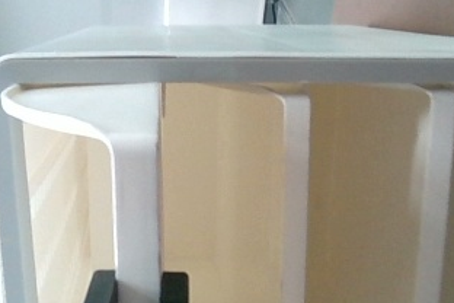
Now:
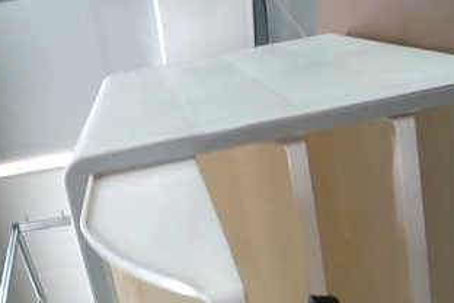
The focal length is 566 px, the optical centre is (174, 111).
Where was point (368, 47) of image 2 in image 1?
[394, 34]
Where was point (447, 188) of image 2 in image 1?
out of view
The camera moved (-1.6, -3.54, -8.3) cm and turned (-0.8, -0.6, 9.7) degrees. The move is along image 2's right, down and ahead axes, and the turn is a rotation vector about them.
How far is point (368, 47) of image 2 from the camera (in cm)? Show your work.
Same point in image 1: (394, 34)
Lens distortion: small
Corrected for the turn = (394, 34) rotated by (0.8, 0.6, -9.7) degrees = (384, -11)
Parallax in y = -11 - 47 = -58 px
Pixels from centre = -11 - 111 = -122 px
Depth = (focal length * move down - pixels from centre * move ahead) / parallax = (566 * (-3.54) - (-122) * (-8.3)) / (-58) = (-2003.64 - 1012.6) / (-58) = -3016.24 / (-58) = 52.0 cm
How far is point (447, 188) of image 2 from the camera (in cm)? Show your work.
Same point in image 1: out of view, so can't triangulate
Depth ~ 38.3 cm
